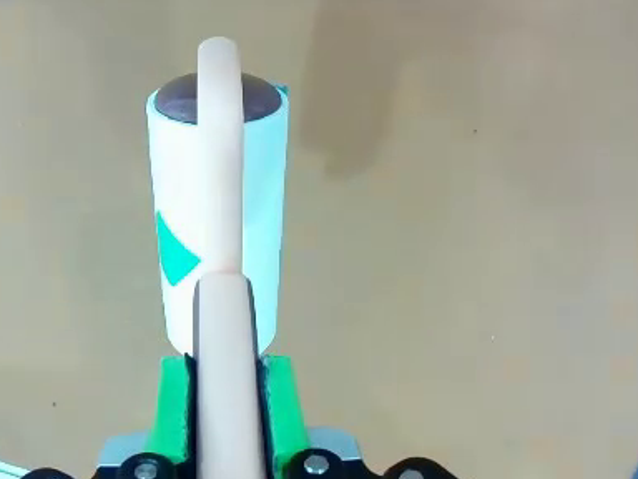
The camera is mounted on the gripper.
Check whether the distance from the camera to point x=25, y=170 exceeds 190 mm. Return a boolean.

True

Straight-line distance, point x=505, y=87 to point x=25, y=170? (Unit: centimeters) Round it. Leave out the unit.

30

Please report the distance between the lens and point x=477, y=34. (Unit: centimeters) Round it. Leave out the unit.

32

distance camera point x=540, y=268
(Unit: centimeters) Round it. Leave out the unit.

36

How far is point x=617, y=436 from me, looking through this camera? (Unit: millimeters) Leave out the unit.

390

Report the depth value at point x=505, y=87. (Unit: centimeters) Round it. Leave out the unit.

32

